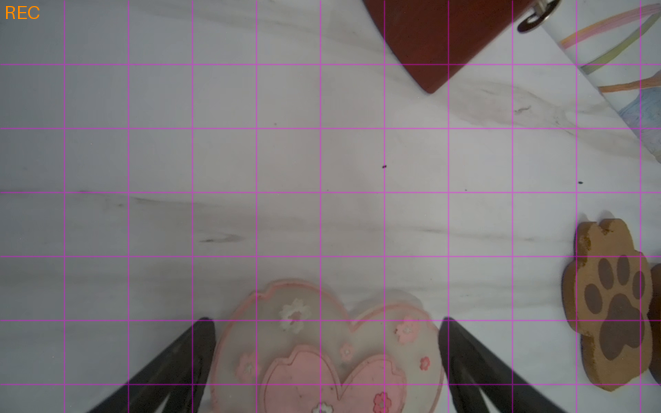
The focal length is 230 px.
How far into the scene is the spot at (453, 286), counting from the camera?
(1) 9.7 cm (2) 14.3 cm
2
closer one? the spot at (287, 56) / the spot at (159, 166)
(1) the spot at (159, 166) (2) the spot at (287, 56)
1
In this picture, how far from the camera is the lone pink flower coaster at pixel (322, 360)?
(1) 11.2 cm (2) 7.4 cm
1
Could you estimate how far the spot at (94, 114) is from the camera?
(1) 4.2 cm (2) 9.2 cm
2
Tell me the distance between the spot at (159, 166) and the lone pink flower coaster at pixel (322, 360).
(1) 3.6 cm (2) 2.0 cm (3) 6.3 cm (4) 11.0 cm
4
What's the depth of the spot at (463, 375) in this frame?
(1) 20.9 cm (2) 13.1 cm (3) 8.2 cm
3
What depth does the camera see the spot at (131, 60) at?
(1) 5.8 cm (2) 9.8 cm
2
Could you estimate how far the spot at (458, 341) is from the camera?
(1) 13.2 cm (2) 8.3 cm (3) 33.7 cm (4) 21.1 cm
2
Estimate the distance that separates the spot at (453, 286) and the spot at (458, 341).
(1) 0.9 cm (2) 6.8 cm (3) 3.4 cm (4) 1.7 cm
2
